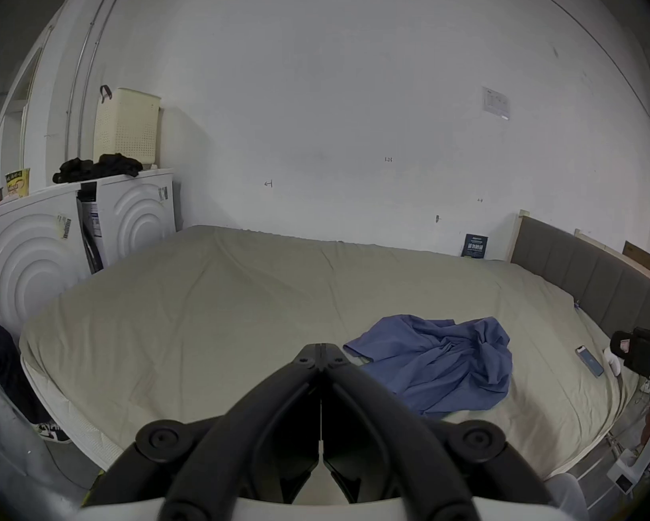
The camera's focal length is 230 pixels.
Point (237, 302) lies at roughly 23 inches from the camera.
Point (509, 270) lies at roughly 38 inches from the camera.
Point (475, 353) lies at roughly 16 inches from the camera.
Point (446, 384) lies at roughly 15 inches from the camera.
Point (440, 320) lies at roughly 22 inches from the camera.
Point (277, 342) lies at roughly 19 inches from the camera.
